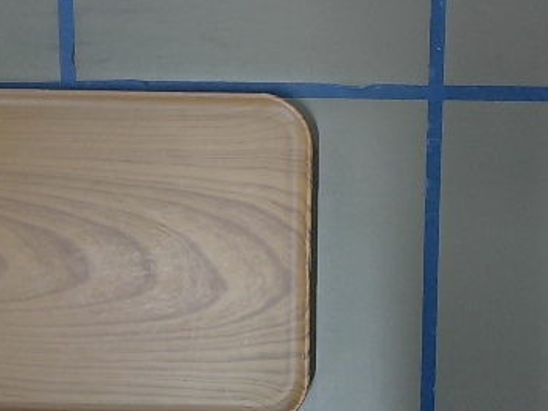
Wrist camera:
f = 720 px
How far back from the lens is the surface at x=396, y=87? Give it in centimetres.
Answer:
47.0 cm
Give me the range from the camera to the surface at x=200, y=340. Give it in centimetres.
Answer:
50.7 cm
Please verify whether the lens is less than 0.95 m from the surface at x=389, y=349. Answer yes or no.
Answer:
yes
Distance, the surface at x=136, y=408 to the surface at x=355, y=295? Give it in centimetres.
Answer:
17.1 cm
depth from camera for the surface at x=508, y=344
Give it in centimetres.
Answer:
48.3 cm
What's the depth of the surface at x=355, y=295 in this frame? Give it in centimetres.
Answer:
49.1 cm
